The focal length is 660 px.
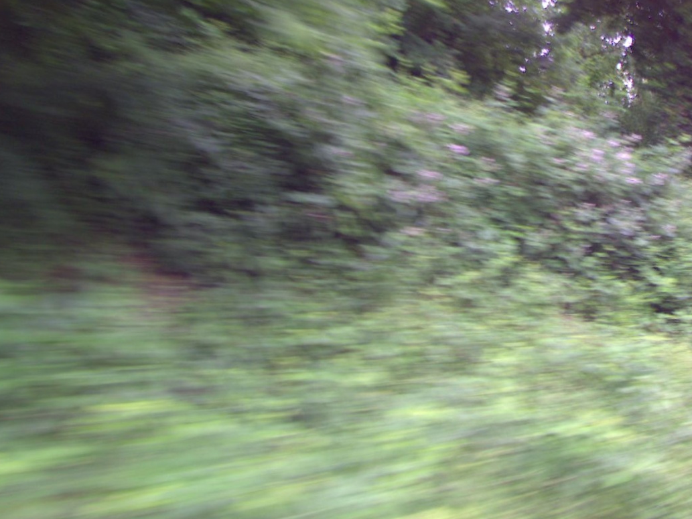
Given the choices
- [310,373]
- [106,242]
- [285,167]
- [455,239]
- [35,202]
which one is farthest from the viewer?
[455,239]

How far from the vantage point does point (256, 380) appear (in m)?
5.21

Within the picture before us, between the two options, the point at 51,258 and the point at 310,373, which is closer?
the point at 310,373

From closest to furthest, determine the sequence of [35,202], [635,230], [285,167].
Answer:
[35,202], [285,167], [635,230]

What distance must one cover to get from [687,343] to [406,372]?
4.15m

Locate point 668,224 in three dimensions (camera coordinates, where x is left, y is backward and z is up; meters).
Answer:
(-4.45, -8.67, 0.49)

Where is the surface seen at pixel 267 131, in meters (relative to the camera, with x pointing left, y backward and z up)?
(0.80, -7.39, 1.31)

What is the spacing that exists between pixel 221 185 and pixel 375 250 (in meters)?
1.64

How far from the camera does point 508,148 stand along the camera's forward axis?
9843mm

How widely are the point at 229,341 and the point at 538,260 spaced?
476 cm

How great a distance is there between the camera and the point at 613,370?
524cm

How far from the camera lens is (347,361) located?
4796 mm

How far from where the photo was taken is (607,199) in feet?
29.7

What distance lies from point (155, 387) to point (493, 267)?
392 cm

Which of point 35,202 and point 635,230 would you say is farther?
point 635,230

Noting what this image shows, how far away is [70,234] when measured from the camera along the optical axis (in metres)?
5.79

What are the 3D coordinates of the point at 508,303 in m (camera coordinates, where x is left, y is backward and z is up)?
(-1.72, -6.84, -0.44)

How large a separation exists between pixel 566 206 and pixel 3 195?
239 inches

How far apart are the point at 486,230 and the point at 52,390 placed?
5.71 meters

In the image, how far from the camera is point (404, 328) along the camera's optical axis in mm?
6111

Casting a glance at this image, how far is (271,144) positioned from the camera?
7445mm

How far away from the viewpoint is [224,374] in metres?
4.26

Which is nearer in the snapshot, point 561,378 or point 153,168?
point 561,378
